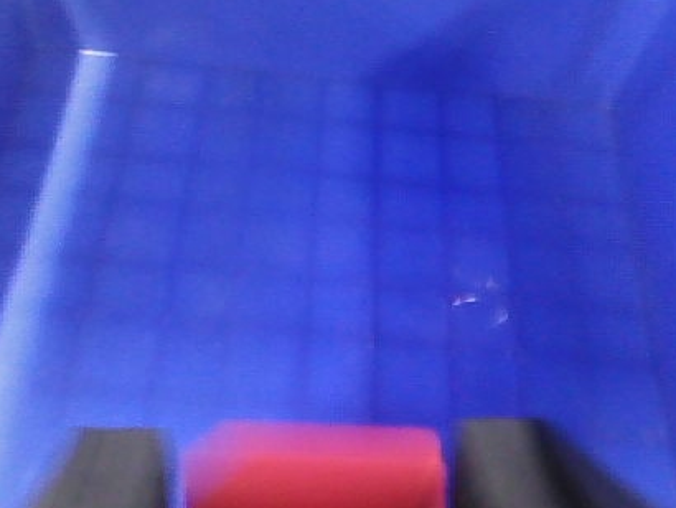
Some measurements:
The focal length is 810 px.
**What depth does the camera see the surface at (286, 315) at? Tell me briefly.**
The range from the camera to the surface at (286, 315) is 35.7 centimeters.

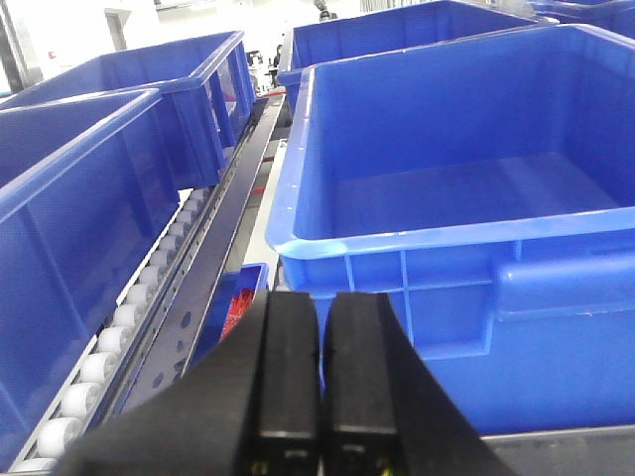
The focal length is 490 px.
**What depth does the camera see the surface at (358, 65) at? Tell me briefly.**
The range from the camera to the surface at (358, 65) is 60.0 centimeters.

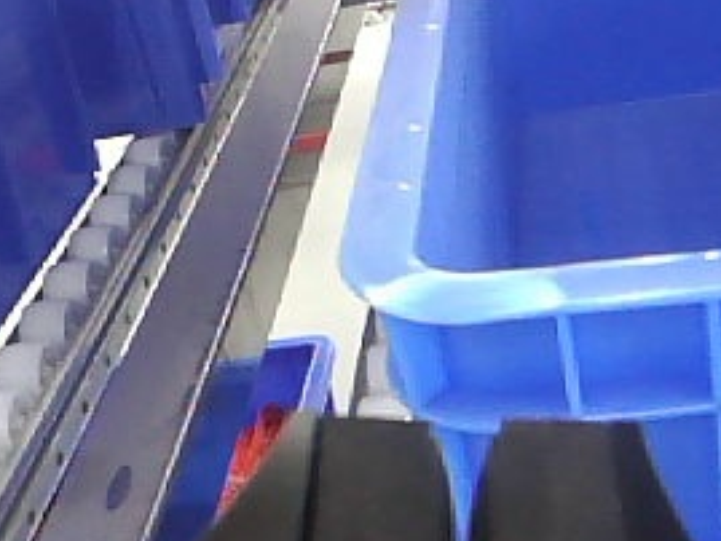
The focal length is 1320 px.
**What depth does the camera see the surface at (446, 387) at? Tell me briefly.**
The range from the camera to the surface at (446, 387) is 26.1 centimeters.

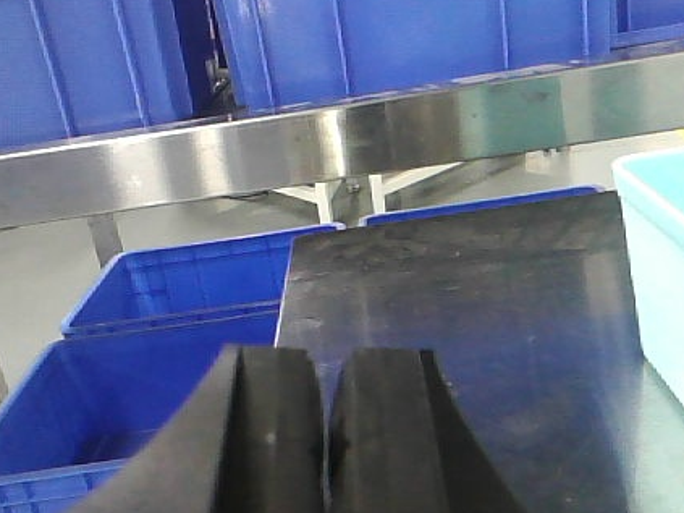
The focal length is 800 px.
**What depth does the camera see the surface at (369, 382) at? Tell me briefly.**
The range from the camera to the surface at (369, 382) is 10.7 centimeters.

